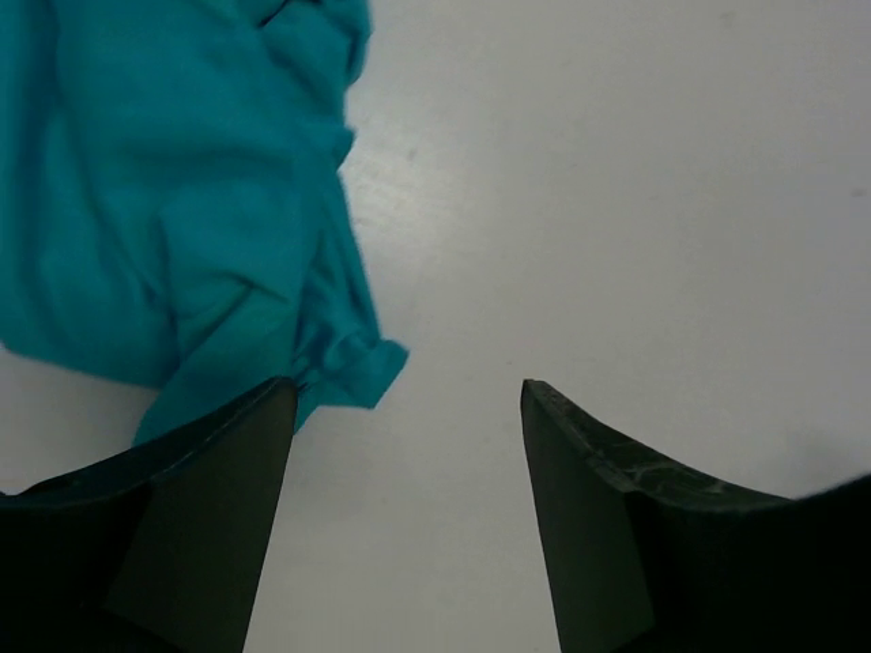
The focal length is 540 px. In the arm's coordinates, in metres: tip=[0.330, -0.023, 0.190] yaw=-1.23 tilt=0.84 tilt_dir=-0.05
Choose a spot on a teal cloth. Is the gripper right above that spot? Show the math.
Teal cloth: pixel (180, 259)
Where the gripper would land: (308, 331)
Error right in the image ≈ -0.061 m
Error up in the image ≈ 0.038 m
Image right, in the arm's axes = (cos(yaw), sin(yaw)) = (cos(-1.23), sin(-1.23)) = (0.334, -0.942)
Image up, in the arm's axes = (-sin(yaw), cos(yaw)) = (0.942, 0.334)
Move = error right · image right + error up · image up = -0.061 · (0.334, -0.942) + 0.038 · (0.942, 0.334) = (0.015, 0.070) m
Target = tip + move = (0.330, -0.023) + (0.015, 0.070) = (0.345, 0.047) m
Distance to move = √(0.015² + 0.070²) = 0.072 m
Lined up (within 0.02 m)? 0.072 ≥ 0.02, so no
